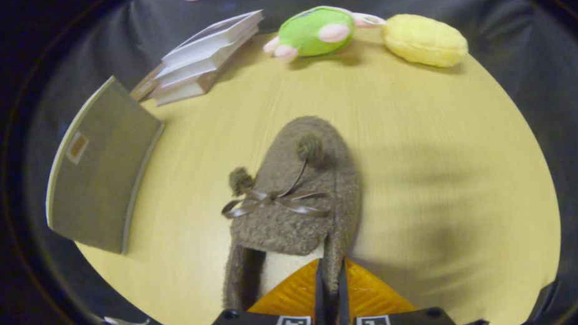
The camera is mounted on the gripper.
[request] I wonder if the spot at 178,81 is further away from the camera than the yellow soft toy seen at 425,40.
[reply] yes
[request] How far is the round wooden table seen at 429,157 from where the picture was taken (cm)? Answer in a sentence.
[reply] Its depth is about 19.4 cm.
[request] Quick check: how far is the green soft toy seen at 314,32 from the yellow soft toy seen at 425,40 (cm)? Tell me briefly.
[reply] 18.0 cm or so.
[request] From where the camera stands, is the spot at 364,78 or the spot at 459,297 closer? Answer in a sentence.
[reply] Pretty sure it's the spot at 459,297.
